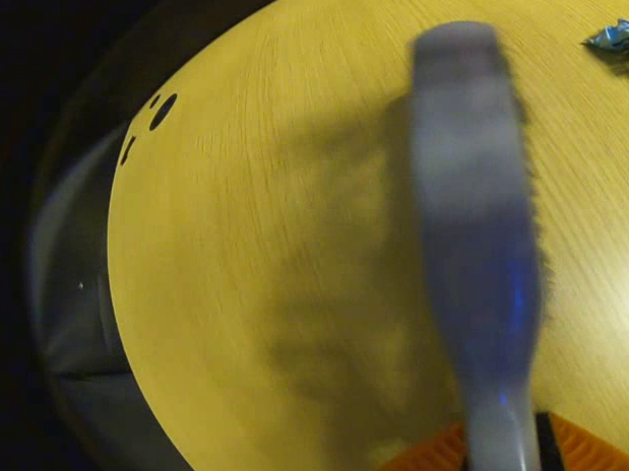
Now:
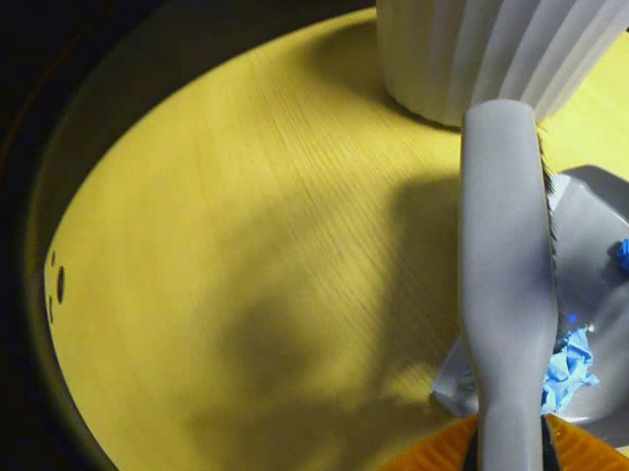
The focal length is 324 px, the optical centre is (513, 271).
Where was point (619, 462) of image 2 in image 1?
on the gripper
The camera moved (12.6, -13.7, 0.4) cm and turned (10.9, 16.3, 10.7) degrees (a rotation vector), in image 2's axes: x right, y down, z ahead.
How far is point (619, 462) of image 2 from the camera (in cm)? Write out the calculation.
Same point in image 1: it moves with the camera, so can't triangulate
Depth ≈ 8.5 cm
